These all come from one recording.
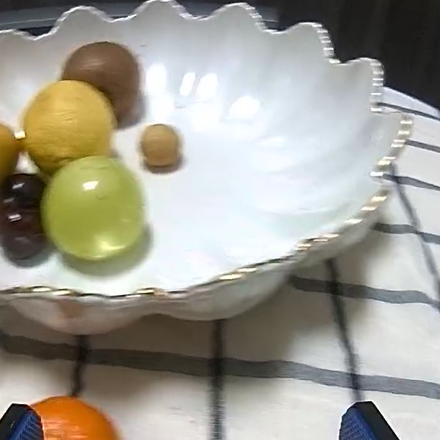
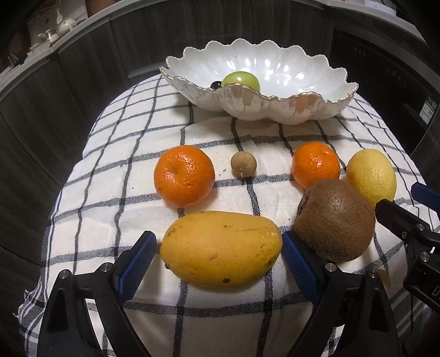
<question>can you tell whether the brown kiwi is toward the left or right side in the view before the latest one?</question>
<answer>Left.</answer>
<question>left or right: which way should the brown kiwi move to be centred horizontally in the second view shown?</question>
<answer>Left.</answer>
